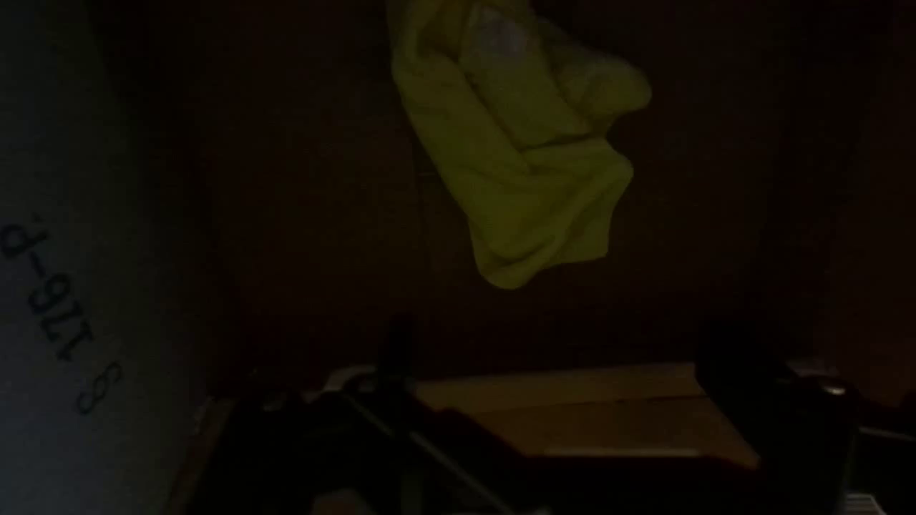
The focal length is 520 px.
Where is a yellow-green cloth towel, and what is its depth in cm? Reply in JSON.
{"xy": [537, 197], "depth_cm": 37.5}
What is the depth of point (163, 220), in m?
0.33
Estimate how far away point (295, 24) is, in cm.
34.4
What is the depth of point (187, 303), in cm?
35.8
